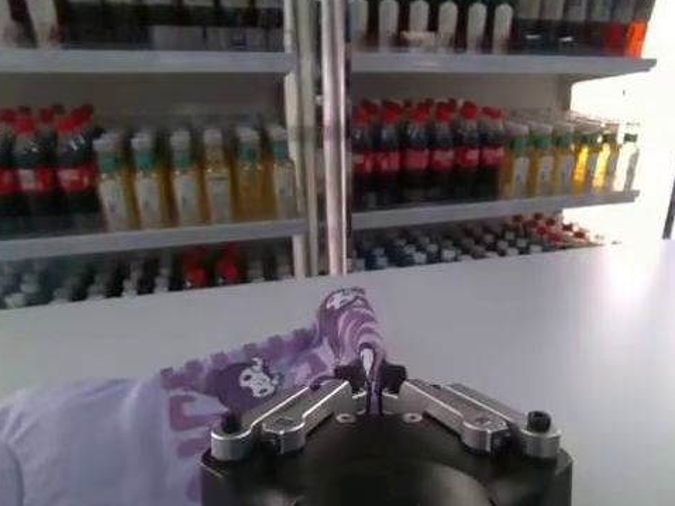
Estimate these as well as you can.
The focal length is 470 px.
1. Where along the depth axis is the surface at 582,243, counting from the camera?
roughly 1.305m
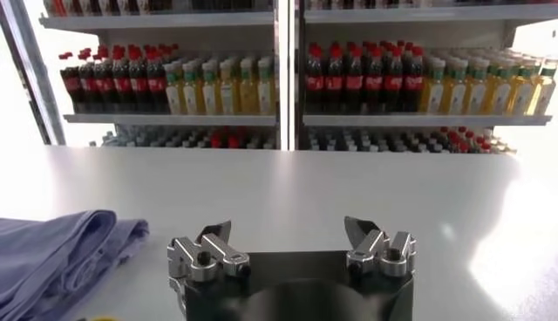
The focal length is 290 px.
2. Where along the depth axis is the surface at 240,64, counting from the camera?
roughly 1.167m
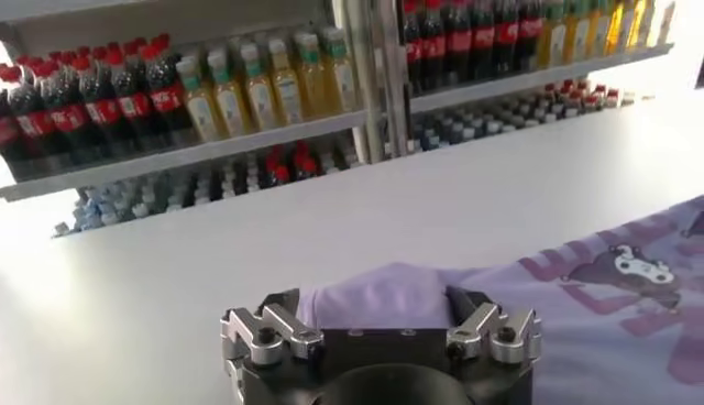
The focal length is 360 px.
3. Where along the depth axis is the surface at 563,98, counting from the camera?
roughly 1.219m
